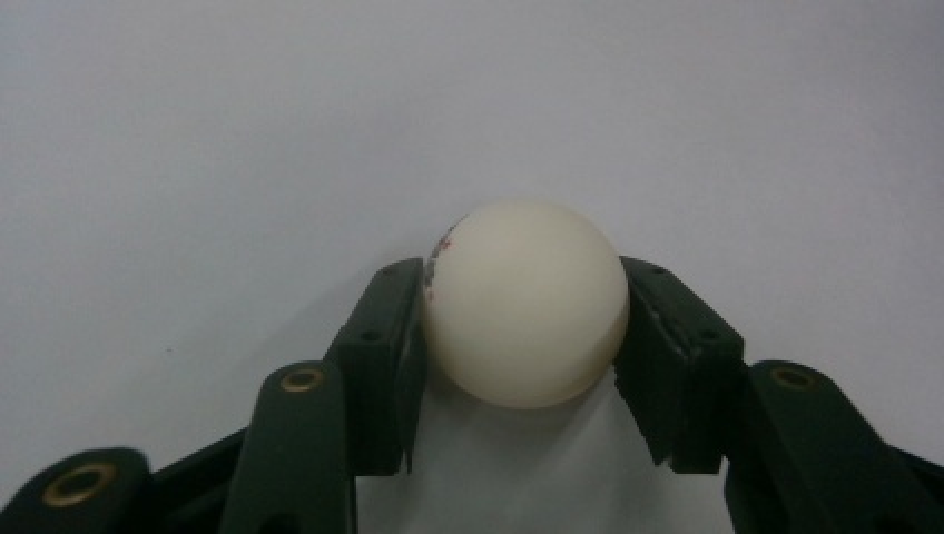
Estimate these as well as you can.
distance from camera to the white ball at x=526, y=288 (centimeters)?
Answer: 6.8
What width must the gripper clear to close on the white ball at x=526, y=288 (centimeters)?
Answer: 3.1
